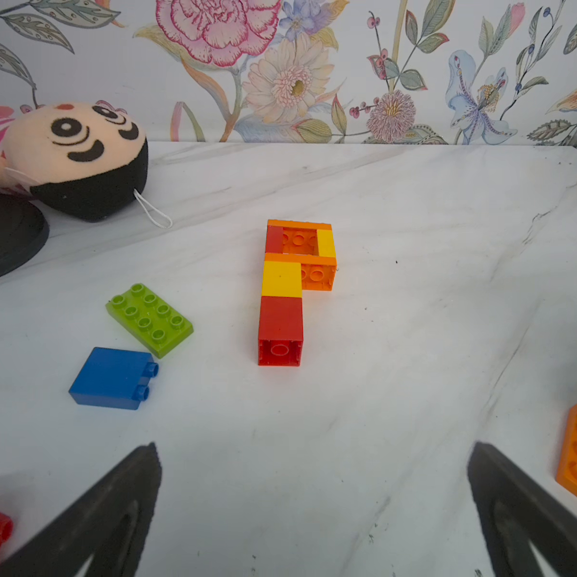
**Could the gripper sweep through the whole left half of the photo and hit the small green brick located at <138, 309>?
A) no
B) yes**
B

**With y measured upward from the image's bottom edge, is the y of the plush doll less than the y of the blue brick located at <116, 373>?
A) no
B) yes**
A

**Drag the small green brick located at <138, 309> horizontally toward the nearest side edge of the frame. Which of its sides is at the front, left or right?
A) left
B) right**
A

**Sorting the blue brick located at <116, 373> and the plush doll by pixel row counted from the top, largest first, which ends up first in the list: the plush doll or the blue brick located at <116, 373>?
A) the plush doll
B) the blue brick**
B

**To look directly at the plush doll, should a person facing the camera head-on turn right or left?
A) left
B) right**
B

